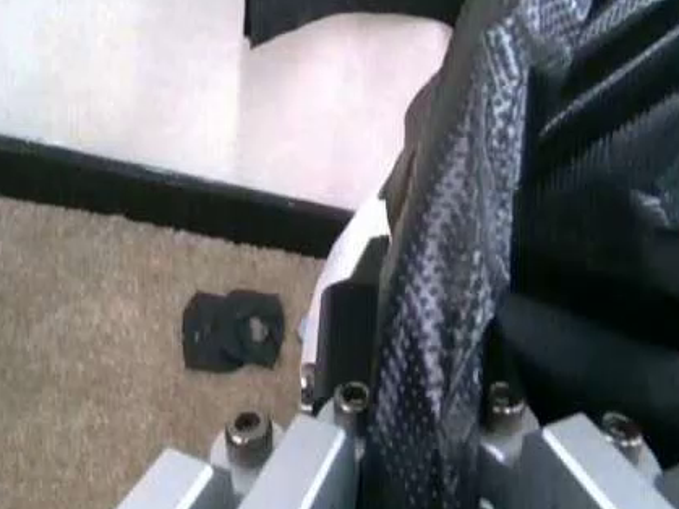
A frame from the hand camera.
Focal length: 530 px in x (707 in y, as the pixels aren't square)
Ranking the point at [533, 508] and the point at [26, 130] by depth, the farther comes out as the point at [26, 130].
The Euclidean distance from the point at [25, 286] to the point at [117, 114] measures 133 millimetres.
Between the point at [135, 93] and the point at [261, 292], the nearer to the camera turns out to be the point at [135, 93].
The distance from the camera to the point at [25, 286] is 439 millimetres.
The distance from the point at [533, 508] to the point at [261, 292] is 434 millimetres.
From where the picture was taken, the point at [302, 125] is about 451 millimetres away.
